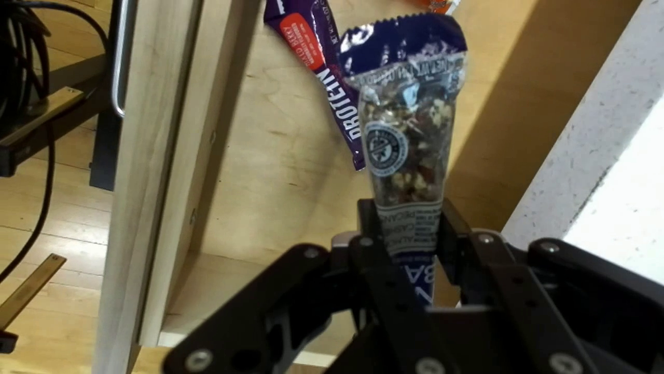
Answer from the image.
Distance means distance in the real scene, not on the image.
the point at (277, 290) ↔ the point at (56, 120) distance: 0.43 m
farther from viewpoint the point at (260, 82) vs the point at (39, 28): the point at (39, 28)
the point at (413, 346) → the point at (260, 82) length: 0.24 m
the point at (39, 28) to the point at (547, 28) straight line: 0.44 m
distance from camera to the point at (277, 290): 0.10 m
